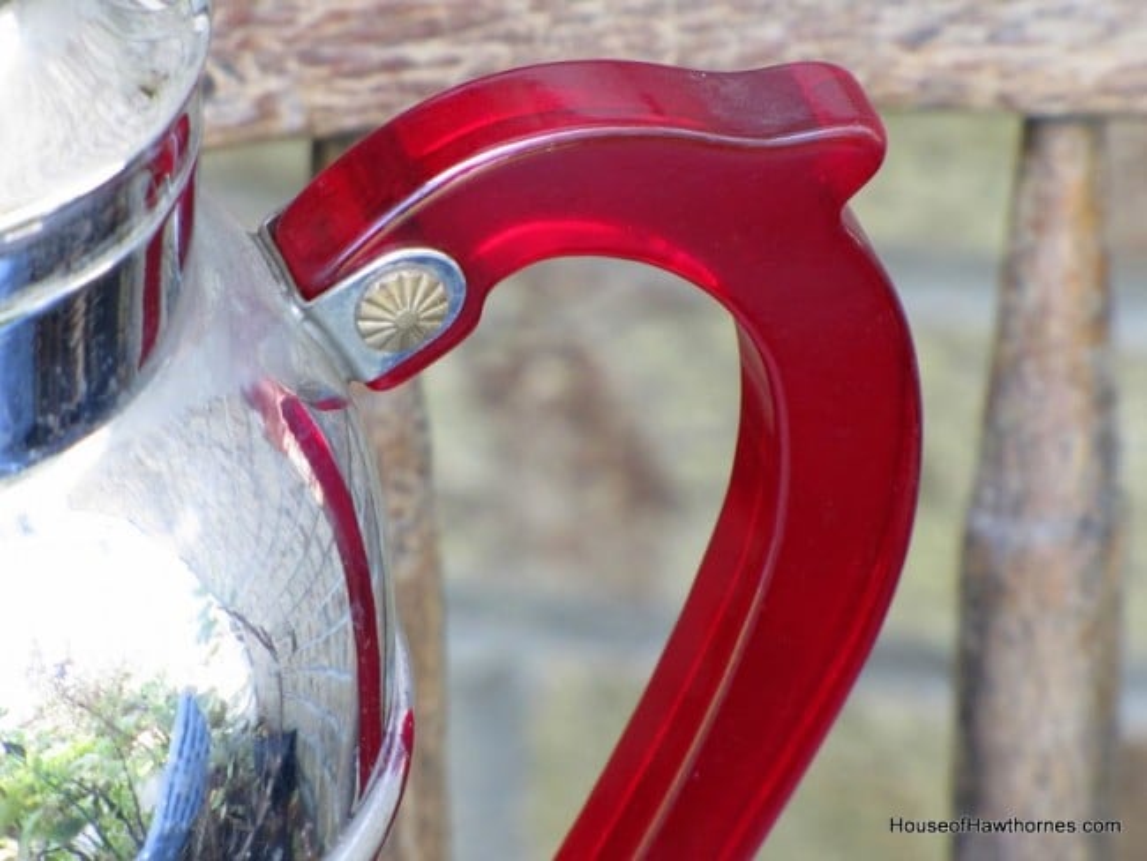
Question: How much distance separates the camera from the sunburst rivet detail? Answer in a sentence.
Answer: I'd say 33.1 centimetres.

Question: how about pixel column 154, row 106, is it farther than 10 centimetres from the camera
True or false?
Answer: True

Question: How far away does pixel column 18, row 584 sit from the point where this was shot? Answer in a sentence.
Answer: It's about 30.6 centimetres away.

